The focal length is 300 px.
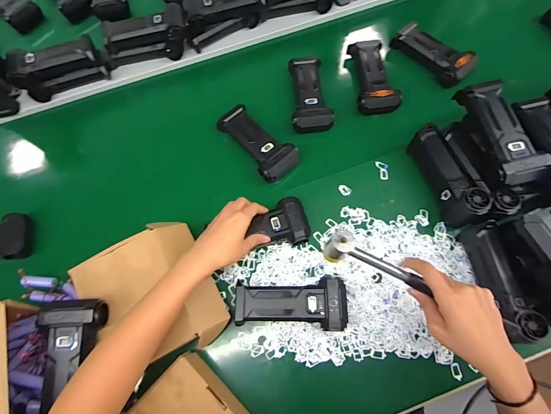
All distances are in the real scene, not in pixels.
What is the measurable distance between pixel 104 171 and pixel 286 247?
576mm

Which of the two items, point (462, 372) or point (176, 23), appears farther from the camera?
point (176, 23)

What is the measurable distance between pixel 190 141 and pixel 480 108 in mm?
681

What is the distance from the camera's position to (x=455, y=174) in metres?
0.442

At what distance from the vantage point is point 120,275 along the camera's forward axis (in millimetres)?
409

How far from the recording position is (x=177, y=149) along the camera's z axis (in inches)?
33.55

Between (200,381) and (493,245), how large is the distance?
0.425 meters

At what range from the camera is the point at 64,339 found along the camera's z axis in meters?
0.351

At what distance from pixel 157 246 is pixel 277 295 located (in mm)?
184

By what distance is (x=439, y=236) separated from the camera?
465 millimetres

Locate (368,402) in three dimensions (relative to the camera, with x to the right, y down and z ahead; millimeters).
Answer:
(124, 262, 389)

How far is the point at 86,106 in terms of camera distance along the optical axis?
67.7 cm

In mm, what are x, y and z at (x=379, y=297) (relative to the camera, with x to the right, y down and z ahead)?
(150, 133, 429)

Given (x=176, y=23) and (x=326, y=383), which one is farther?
(x=176, y=23)

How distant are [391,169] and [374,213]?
86 millimetres

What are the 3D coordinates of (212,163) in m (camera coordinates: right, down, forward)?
(-0.189, -0.127, 0.890)

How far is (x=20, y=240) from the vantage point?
18.76 inches

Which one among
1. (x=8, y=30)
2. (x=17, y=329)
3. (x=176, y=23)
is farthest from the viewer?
(x=8, y=30)

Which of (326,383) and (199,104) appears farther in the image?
(199,104)

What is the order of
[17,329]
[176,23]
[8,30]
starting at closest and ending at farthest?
[17,329] < [176,23] < [8,30]

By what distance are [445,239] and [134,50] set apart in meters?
0.669

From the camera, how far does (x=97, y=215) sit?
2.569 ft

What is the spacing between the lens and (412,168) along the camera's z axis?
505mm
